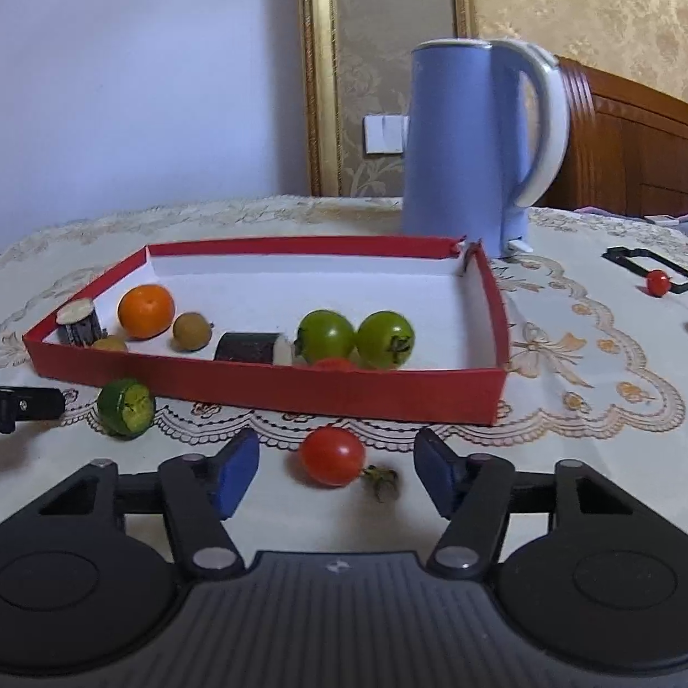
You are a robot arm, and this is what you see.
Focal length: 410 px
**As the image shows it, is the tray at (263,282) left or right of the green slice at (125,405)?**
right

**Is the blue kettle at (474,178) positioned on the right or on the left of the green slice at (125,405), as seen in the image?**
right

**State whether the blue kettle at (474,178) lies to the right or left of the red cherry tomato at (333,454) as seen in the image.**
right

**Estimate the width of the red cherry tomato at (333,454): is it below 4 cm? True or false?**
true

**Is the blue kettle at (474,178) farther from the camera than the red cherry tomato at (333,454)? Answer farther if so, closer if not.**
farther

